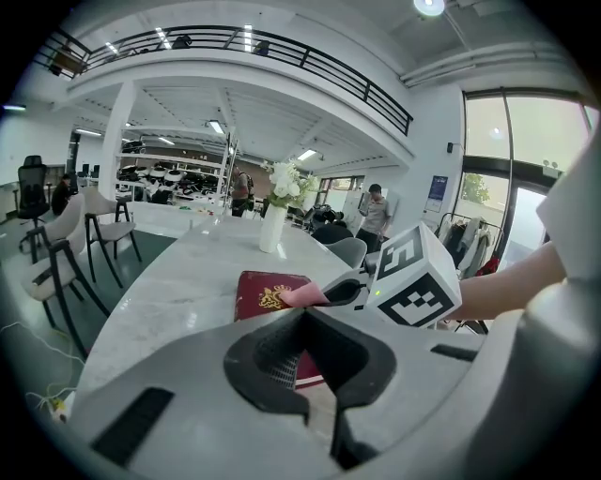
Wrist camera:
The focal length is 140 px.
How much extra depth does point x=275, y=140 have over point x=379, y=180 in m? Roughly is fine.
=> Around 0.6m, I think.
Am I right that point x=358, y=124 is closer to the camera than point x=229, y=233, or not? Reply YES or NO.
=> NO
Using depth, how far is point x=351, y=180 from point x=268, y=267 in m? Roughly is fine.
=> About 4.5m apart.
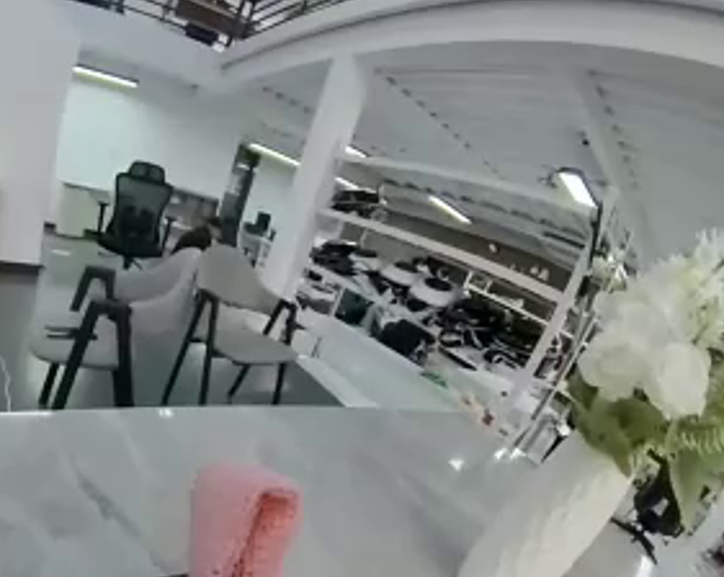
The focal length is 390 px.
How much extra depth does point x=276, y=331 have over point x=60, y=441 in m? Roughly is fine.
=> Around 2.0m, I think.
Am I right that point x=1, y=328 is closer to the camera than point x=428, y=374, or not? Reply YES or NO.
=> YES
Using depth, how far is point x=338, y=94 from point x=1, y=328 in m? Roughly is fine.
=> About 2.9m apart.
